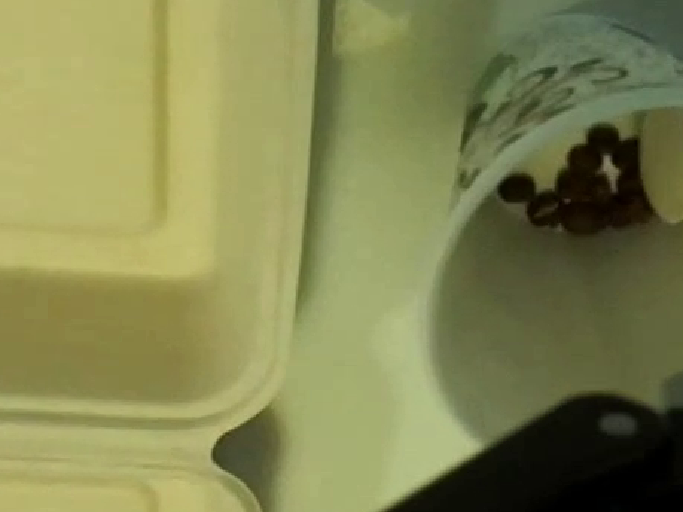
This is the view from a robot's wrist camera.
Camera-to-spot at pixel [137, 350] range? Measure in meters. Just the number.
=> 0.305
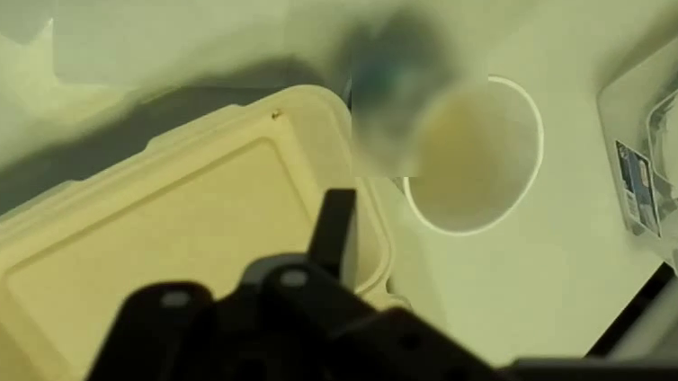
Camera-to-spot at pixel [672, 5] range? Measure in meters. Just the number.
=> 0.500
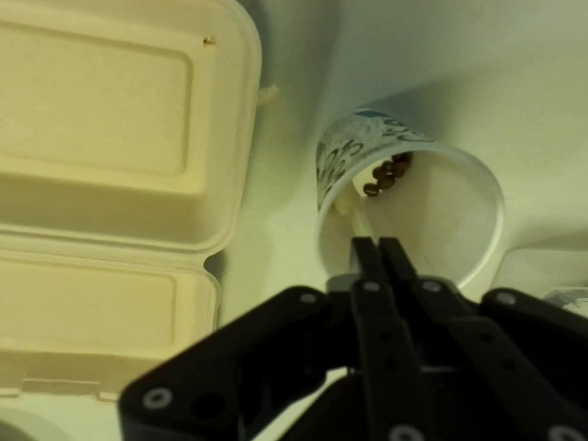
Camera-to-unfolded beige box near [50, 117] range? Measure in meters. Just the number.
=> 0.276
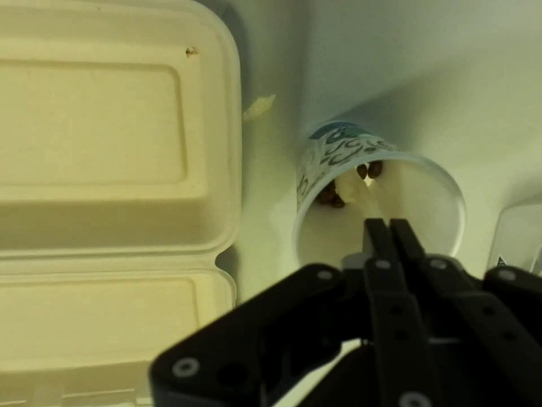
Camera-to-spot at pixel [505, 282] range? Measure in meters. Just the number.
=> 0.111
